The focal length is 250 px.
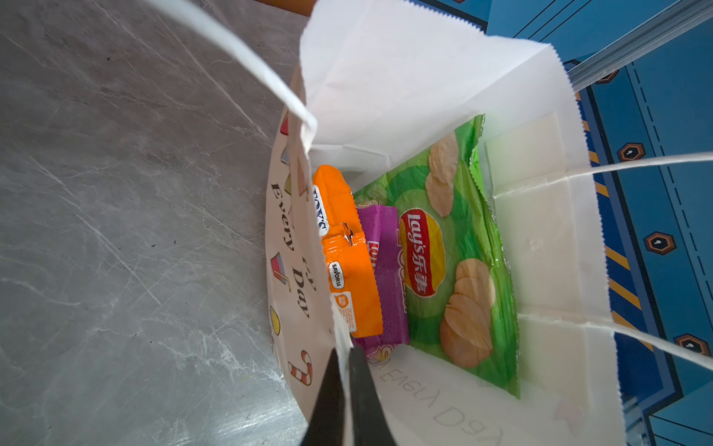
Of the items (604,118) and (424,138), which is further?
(604,118)

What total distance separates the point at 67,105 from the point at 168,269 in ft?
0.655

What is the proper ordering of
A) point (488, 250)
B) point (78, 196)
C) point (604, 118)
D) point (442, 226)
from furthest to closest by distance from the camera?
point (604, 118) → point (78, 196) → point (442, 226) → point (488, 250)

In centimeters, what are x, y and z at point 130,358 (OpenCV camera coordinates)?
(-22.0, 13.3, 25.4)

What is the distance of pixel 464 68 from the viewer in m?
0.141

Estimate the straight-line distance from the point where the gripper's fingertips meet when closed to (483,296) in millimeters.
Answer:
136

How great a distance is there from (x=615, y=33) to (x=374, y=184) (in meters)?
0.711

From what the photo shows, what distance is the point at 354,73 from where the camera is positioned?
124 millimetres

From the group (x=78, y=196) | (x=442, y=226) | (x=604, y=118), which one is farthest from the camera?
(x=604, y=118)

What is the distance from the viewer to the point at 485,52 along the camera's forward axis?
130 millimetres

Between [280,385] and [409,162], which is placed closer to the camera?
[409,162]

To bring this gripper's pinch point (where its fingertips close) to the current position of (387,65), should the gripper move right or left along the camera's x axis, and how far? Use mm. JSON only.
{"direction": "right", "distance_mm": 20}

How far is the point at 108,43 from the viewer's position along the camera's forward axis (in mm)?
300

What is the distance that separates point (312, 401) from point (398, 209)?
17.8 centimetres

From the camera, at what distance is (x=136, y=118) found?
11.66 inches

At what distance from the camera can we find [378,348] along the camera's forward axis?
0.772 feet

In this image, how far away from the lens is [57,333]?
23.7cm

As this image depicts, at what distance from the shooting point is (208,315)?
286 mm

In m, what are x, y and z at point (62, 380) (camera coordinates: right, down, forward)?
(-0.266, 0.141, 0.232)

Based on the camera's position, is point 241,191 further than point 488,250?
Yes

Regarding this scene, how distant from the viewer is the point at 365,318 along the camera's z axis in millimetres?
191

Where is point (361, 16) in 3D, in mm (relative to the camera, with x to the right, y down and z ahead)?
(5, -69, 91)

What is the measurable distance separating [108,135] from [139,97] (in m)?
0.056

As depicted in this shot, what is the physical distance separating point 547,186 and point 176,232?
355 mm

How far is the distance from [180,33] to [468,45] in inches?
15.24

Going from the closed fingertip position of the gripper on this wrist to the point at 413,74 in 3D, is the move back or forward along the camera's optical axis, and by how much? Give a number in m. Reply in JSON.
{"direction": "forward", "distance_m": 0.041}

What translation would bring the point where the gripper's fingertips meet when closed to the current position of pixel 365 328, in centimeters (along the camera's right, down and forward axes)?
(1.4, 2.7, 9.5)
